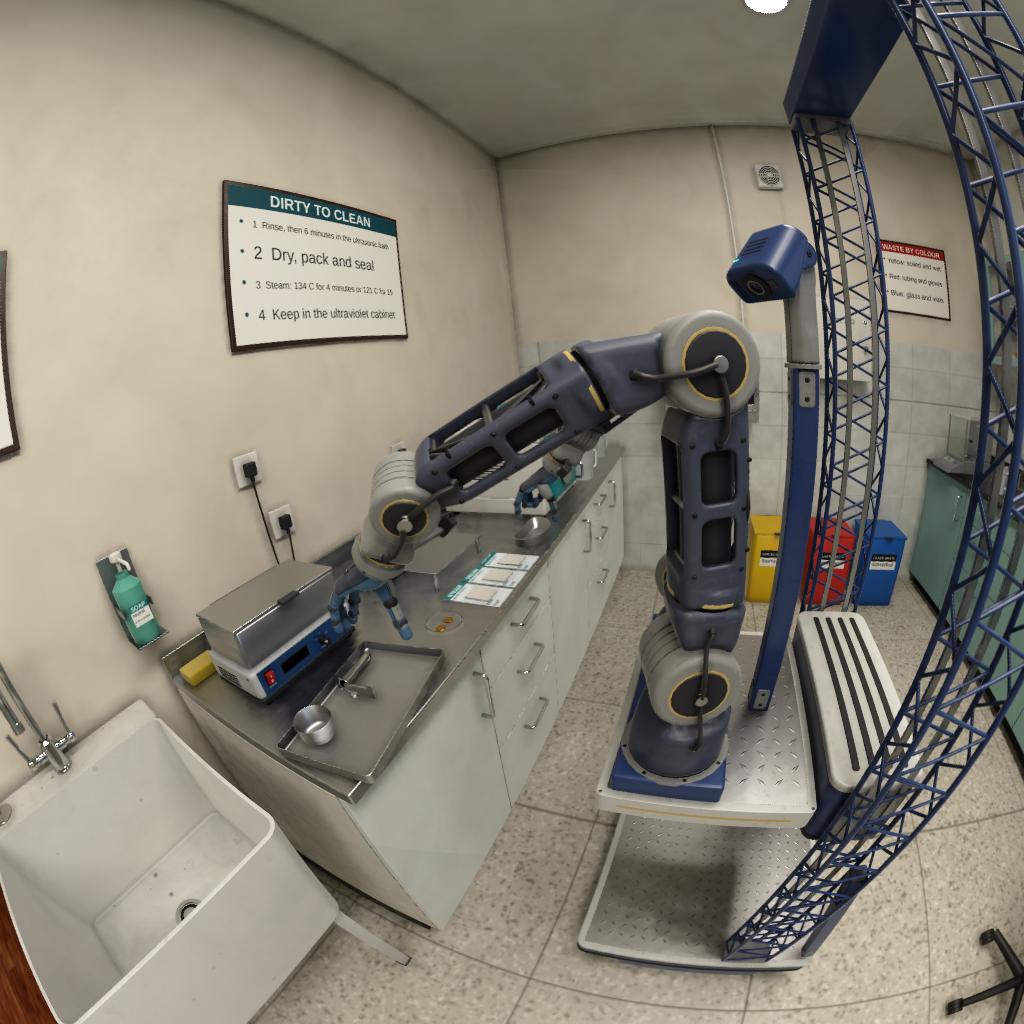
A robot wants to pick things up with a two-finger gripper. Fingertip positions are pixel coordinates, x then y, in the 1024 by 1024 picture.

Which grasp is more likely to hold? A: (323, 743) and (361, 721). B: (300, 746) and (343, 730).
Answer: B

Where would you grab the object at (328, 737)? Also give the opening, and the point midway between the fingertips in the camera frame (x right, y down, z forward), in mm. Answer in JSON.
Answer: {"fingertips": [[305, 751], [341, 726]], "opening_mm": 82, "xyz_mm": [-324, 391, 634]}

